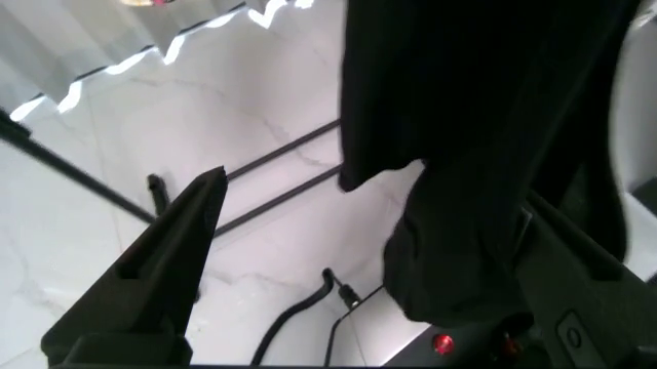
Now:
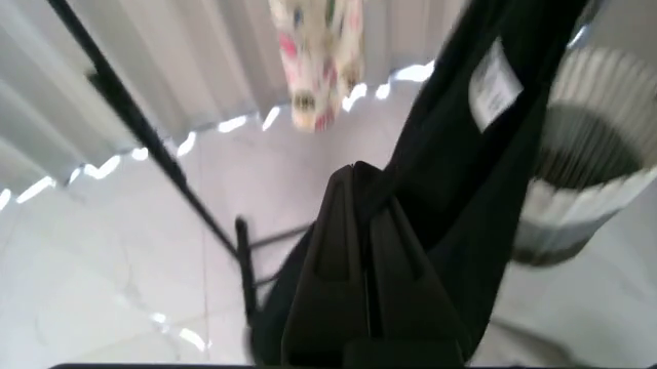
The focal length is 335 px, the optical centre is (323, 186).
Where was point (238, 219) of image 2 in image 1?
[151, 180]
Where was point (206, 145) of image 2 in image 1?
[97, 93]
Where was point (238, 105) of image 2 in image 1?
[125, 36]
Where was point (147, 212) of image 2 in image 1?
[33, 190]
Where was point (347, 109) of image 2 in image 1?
[265, 25]
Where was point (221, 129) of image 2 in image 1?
[112, 72]
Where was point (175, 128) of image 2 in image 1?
[46, 81]
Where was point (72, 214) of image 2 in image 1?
out of view
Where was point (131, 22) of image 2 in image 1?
out of view
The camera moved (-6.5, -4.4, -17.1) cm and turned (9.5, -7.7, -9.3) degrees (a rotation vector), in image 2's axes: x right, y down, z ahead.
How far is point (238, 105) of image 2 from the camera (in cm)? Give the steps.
Match in image 1: (125, 36)
Lens distortion: small
With the camera's turn undone = (125, 36) rotated by (-9.5, 7.7, 9.3) degrees = (210, 83)
Parallax in x = 210 - 238 = -28 px
Pixels from centre = 210 - 323 = -113 px
Depth = (focal length × move right - pixels from centre × move ahead) / parallax = (335 × (-6.5) - (-113) × (-17.1)) / (-28) = (-2177.5 - 1932.3) / (-28) = -4109.8 / (-28) = 146.8 cm
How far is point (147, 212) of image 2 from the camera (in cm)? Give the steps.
Match in image 1: (33, 190)
Lens distortion: small
With the camera's turn undone = (33, 190) rotated by (-9.5, 7.7, 9.3) degrees = (101, 203)
Parallax in x = 101 - 147 = -46 px
Pixels from centre = 101 - 323 = -222 px
Depth = (focal length × move right - pixels from centre × move ahead) / parallax = (335 × (-6.5) - (-222) × (-17.1)) / (-46) = (-2177.5 - 3796.2) / (-46) = -5973.7 / (-46) = 129.9 cm
